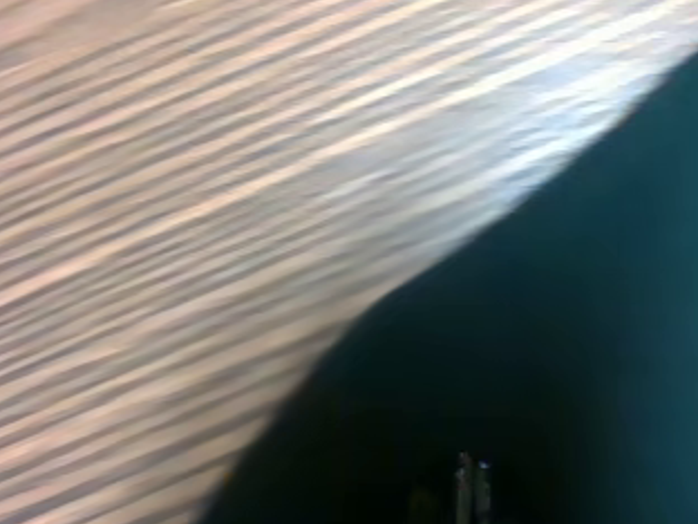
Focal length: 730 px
- Along the viewing direction, how far away is the spot at (303,500)? Use a full sentence.
- Along the camera's viewing axis, the spot at (303,500) is 10.7 cm out.
- Along the viewing direction, how far away is the spot at (569,83)? Use a full sentence.
- Along the camera's viewing axis, the spot at (569,83) is 10.8 cm out.
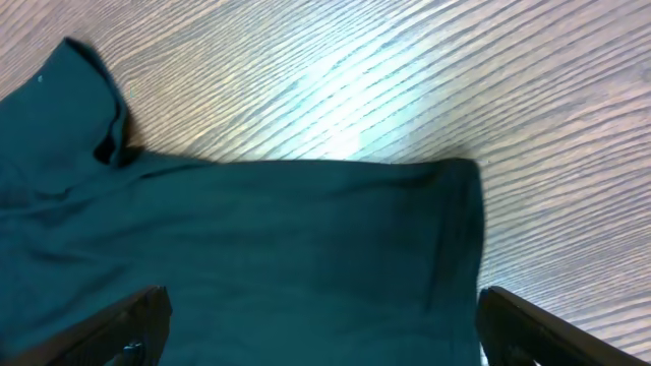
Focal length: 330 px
- Along the viewing direction, how far away is the spot at (60,92)? Use a full sentence.
- Along the camera's viewing axis, the spot at (60,92) is 33.8 cm out.
- Along the viewing direction, how far away is the spot at (480,84)? Use a full sentence.
- Along the camera's viewing axis, the spot at (480,84) is 26.1 cm out.
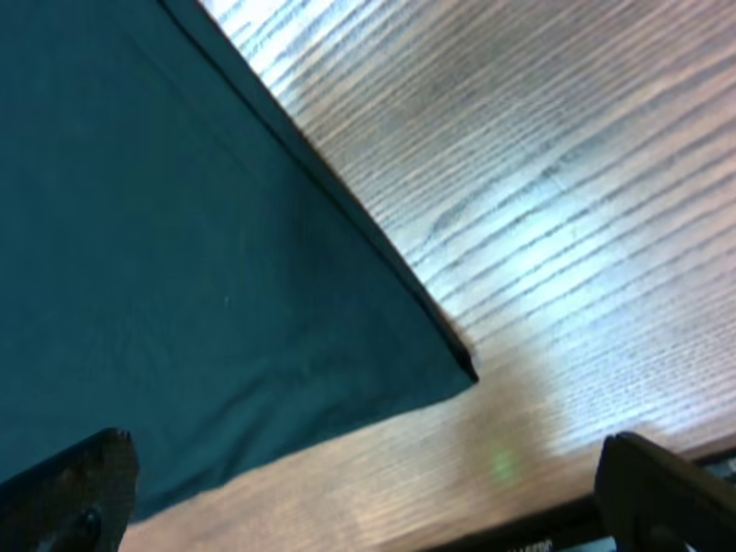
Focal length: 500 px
- Along the viewing direction, how far away is the spot at (689,39)? Use a full sentence.
- Along the camera's viewing axis, the spot at (689,39) is 15.8 cm out.
- Along the viewing direction, how far away is the spot at (57,82)? Use a full sentence.
- Along the camera's viewing axis, the spot at (57,82) is 17.4 cm out.
